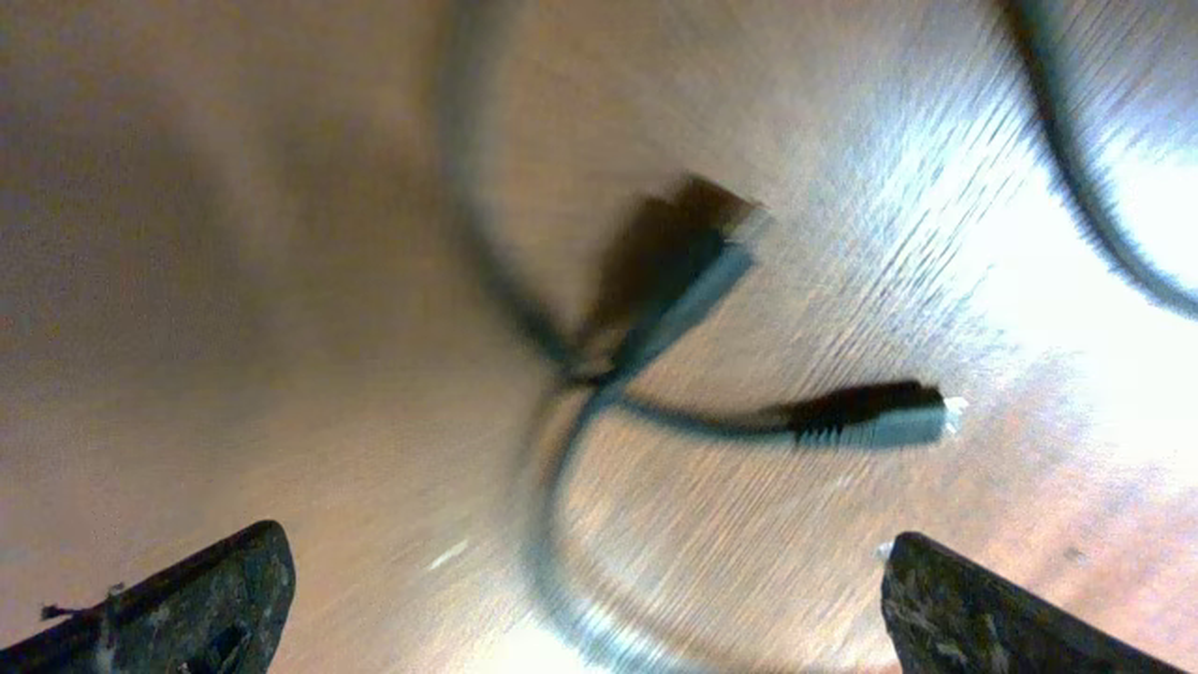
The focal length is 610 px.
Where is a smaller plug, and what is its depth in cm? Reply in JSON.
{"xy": [888, 414], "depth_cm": 17.3}
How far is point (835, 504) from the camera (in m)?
0.187
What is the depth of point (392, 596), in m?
0.201
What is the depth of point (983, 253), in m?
0.154
